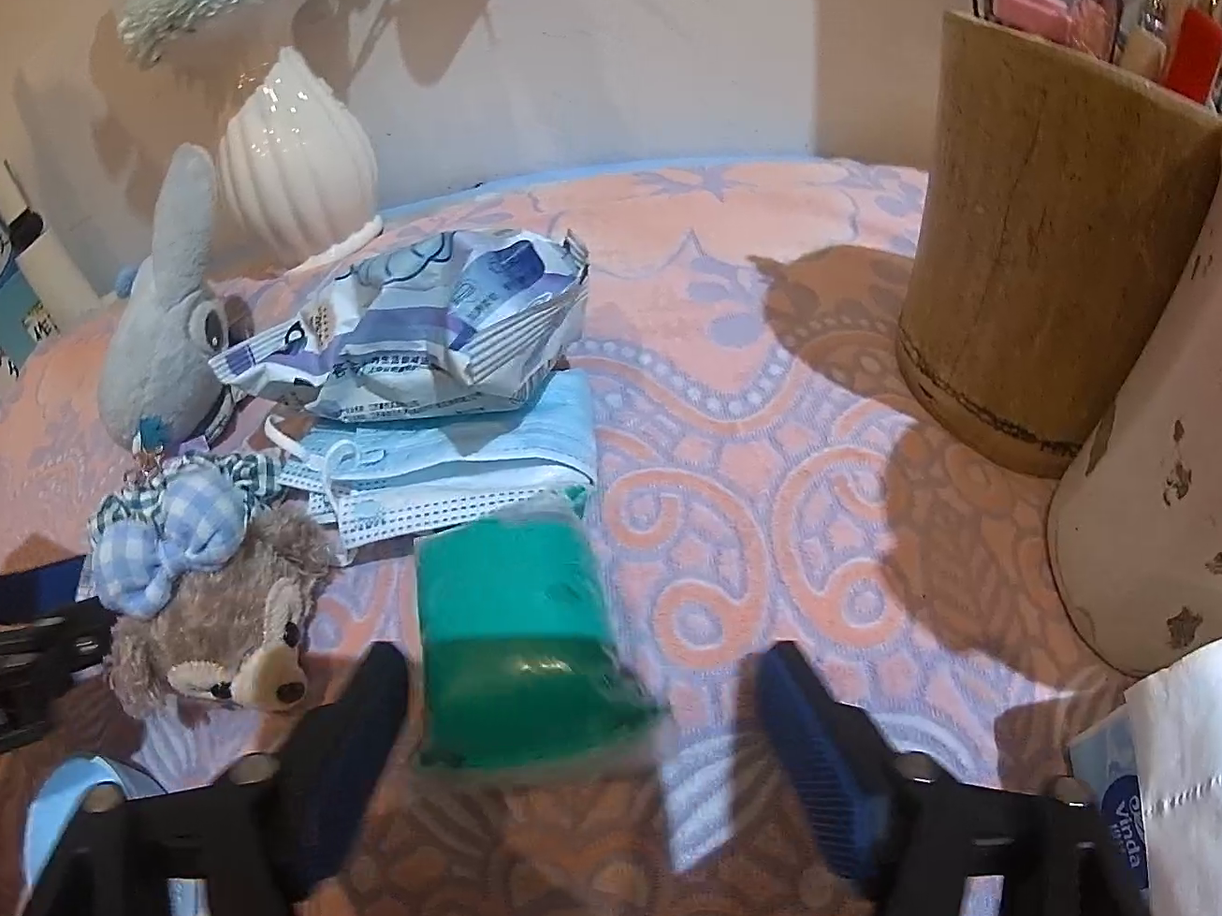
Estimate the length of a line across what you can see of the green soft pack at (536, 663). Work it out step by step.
True size ≈ 5.2 cm
Opposite edges: (529, 518), (542, 768)
Apparent size = √((542 - 529)² + (768 - 518)²) = 250 px
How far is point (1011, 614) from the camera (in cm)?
11.0
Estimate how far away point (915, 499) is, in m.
0.135
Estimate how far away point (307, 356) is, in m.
0.165
